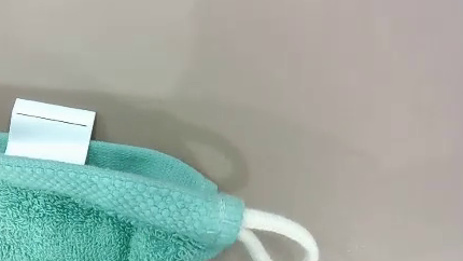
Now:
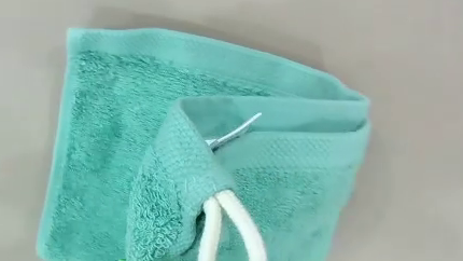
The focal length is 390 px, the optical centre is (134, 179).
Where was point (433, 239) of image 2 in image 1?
out of view
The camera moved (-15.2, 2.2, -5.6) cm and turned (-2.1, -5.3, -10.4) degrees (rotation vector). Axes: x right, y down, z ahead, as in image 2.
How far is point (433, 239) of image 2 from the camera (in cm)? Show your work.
In image 1: out of view, so can't triangulate
Depth: about 21.5 cm
